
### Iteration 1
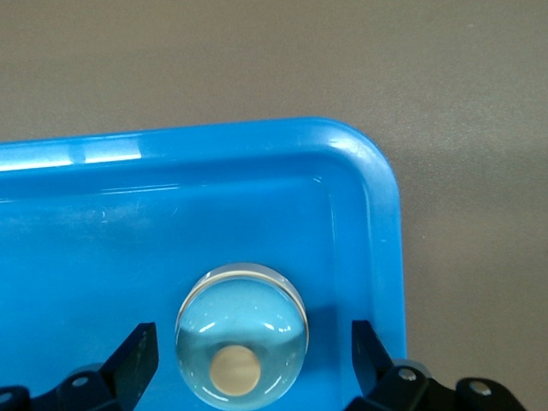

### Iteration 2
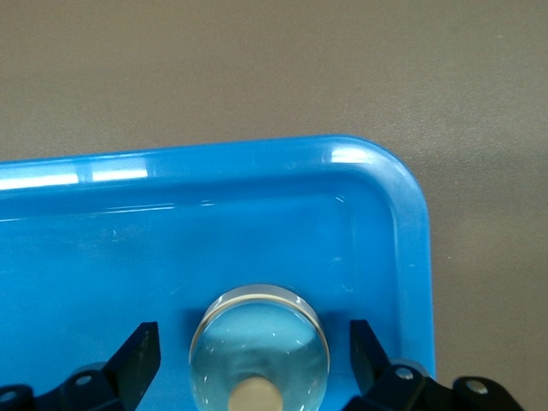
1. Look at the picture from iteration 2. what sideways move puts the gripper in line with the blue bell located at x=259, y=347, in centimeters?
0.4 centimetres right
